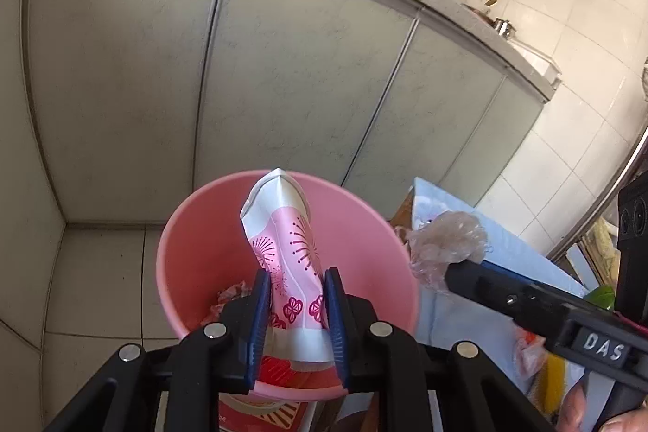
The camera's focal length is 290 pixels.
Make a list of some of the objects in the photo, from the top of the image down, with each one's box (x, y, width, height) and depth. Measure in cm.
1. pink plastic bucket: [156, 171, 264, 230], 28.5 cm
2. light blue cloth: [412, 178, 175, 214], 23.4 cm

